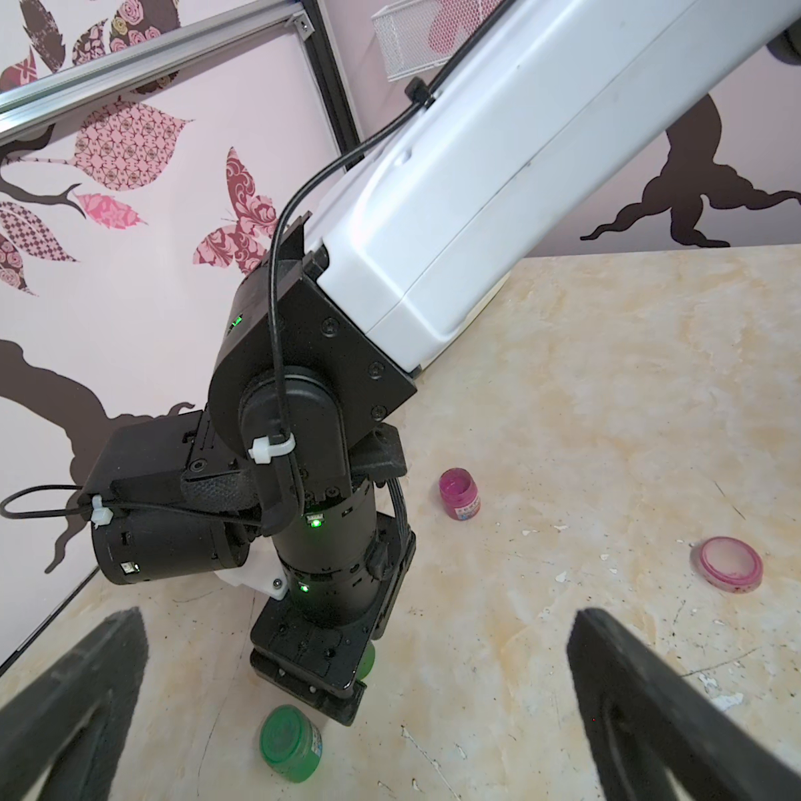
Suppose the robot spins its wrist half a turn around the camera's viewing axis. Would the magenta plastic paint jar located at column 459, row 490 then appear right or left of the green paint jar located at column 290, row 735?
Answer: left
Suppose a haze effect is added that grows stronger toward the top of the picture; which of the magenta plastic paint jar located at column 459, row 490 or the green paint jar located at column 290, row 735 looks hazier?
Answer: the magenta plastic paint jar
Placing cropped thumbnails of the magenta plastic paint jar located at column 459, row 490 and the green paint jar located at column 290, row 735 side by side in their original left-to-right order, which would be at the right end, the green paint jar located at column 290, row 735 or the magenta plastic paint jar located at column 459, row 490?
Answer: the magenta plastic paint jar
